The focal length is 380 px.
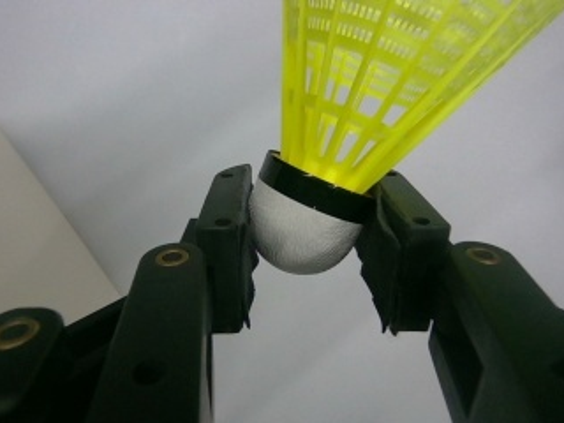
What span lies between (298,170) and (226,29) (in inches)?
7.83

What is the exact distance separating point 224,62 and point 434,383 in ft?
0.811

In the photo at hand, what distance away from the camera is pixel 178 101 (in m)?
0.242

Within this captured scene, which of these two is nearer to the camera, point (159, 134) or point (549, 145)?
point (159, 134)

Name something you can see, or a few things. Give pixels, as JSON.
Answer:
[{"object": "shuttlecock", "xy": [363, 97]}]

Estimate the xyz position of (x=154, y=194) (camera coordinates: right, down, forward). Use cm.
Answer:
(-7.8, -1.0, 23.4)

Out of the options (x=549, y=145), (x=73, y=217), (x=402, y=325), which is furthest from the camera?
(x=549, y=145)

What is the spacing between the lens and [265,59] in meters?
0.252

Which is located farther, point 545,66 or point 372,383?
point 545,66

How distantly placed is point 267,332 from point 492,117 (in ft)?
0.700

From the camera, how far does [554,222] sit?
0.266m

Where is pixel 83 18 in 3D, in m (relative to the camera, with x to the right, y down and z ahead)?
(-0.125, -0.122, 0.239)

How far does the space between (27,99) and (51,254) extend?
0.363ft

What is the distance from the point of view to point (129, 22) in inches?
9.56

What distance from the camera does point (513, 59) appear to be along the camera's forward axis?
27.6 cm

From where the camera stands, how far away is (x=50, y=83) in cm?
23.2

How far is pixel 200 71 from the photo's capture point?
0.245 meters

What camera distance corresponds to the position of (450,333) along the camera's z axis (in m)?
0.078
